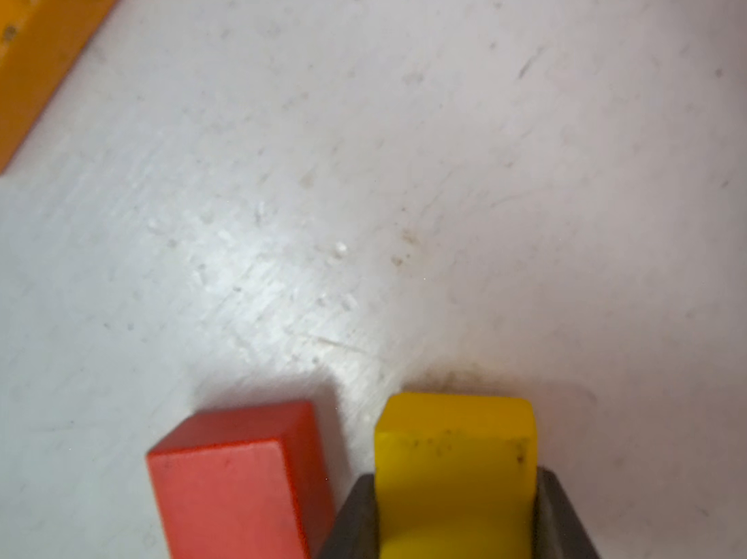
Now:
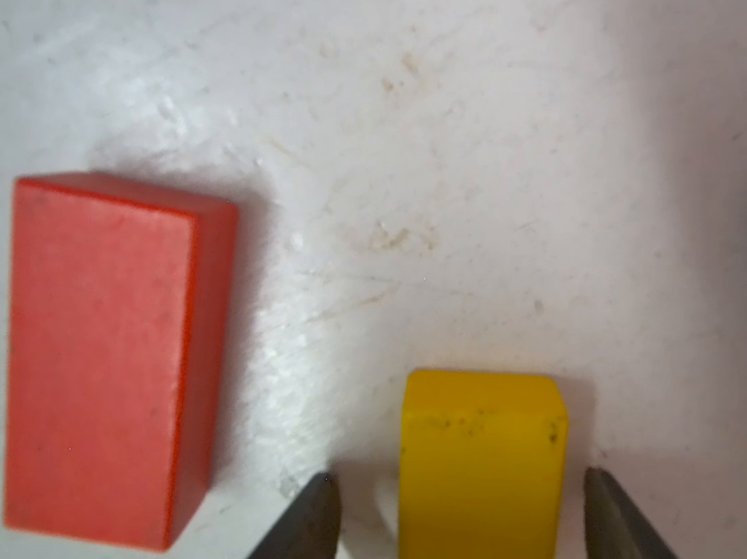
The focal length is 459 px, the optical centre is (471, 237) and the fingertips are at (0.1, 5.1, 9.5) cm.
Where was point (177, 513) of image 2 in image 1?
out of view
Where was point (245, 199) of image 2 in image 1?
[315, 393]
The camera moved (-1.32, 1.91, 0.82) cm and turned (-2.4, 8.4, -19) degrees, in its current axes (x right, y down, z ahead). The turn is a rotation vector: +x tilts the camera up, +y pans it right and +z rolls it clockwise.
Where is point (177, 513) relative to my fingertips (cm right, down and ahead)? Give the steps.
Match in image 1: out of view, so can't triangulate
Depth ≈ 8.3 cm
Right of the camera ≈ -5.3 cm
Down from the camera ≈ 4.7 cm
Offset = (right, down, depth) − fingertips = (-5.3, 4.7, 8.3) − (0.1, 5.1, 9.5) = (-5.4, -0.4, -1.2) cm
Is that point where the fingertips would close? no
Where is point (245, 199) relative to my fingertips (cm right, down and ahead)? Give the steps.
Match in image 1: (315, 393)
Lens distortion: small, but non-square pixels can throw off triangulation
Depth ≈ 8.6 cm
Right of the camera = (x − centre x) × depth ÷ focal length = (245 − 471) × 8.6 ÷ 459 = -4.2 cm
Down from the camera = (y − centre y) × depth ÷ focal length = (199 − 237) × 8.6 ÷ 459 = -0.7 cm
Offset = (right, down, depth) − fingertips = (-4.2, -0.7, 8.6) − (0.1, 5.1, 9.5) = (-4.3, -5.8, -0.9) cm
Is that point where the fingertips would close? no
